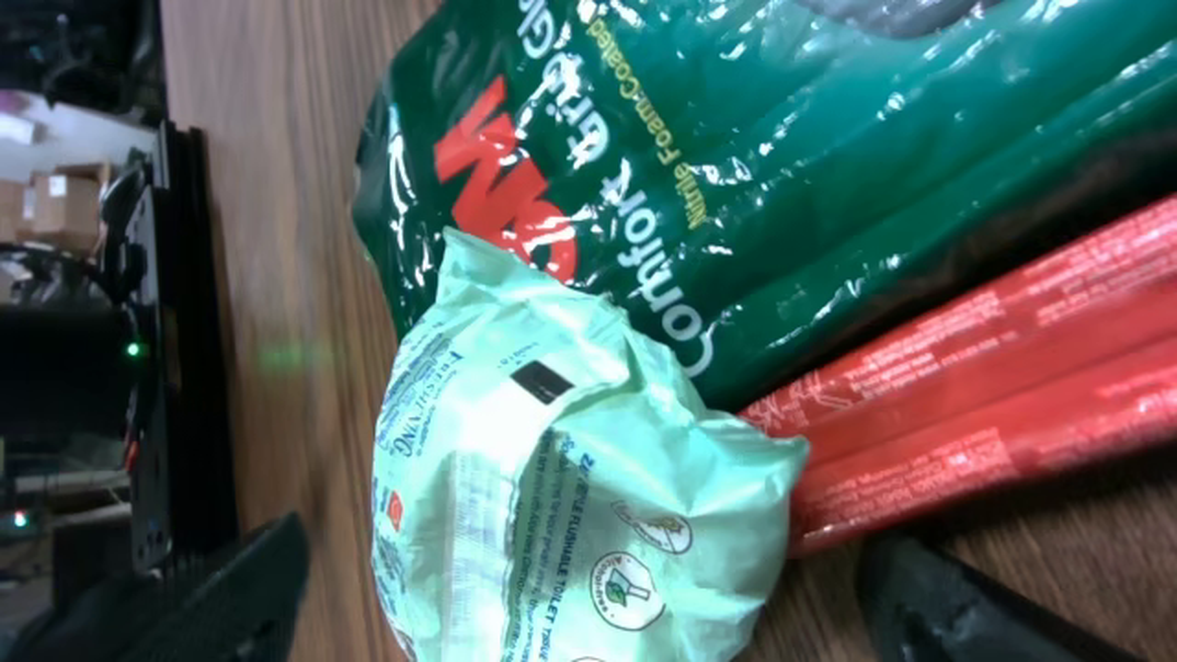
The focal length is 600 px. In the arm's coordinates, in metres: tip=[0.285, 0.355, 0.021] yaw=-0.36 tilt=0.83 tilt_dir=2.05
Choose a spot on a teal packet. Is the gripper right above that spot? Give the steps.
Teal packet: at (582, 497)
Where the gripper would land: (581, 548)
Offset right in the picture ~ 0.011 m
Offset up in the picture ~ 0.011 m
Picture right, in the arm's axes = (cos(yaw), sin(yaw)) = (cos(-0.36), sin(-0.36)) = (0.936, -0.352)
Picture up, in the arm's axes = (-sin(yaw), cos(yaw)) = (0.352, 0.936)
Move = offset right * picture right + offset up * picture up = 0.011 * (0.936, -0.352) + 0.011 * (0.352, 0.936) = (0.014, 0.006) m
Target = tip + move = (0.285, 0.355) + (0.014, 0.006) = (0.299, 0.361) m
Distance to move = sqrt(0.014**2 + 0.006**2) = 0.015 m
Lined up (within 0.02 m)? 0.015 < 0.02, so yes
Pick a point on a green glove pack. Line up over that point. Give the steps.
Green glove pack: at (754, 162)
Where the gripper would land: (581, 548)
Offset right in the picture ~ 0.024 m
Offset up in the picture ~ 0.061 m
Picture right, in the arm's axes = (cos(yaw), sin(yaw)) = (cos(-0.36), sin(-0.36)) = (0.936, -0.352)
Picture up, in the arm's axes = (-sin(yaw), cos(yaw)) = (0.352, 0.936)
Move = offset right * picture right + offset up * picture up = 0.024 * (0.936, -0.352) + 0.061 * (0.352, 0.936) = (0.044, 0.049) m
Target = tip + move = (0.285, 0.355) + (0.044, 0.049) = (0.329, 0.404) m
Distance to move = sqrt(0.044**2 + 0.049**2) = 0.066 m
Lined up to begin with (within 0.02 m)? 0.066 >= 0.02, so no
